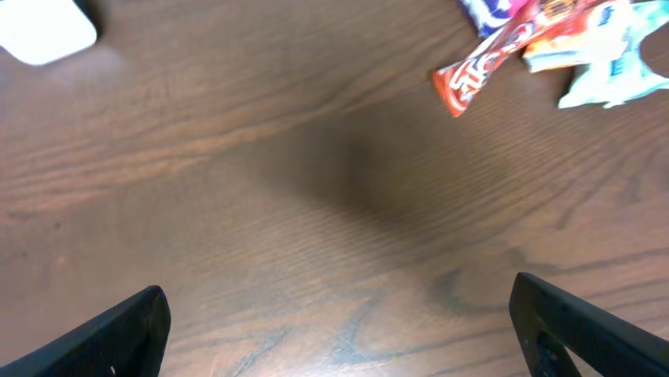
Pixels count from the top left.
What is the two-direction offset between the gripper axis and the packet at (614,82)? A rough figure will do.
Shift 26 cm right and 3 cm up.
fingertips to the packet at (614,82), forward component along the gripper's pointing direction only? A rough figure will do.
Still 25 cm.
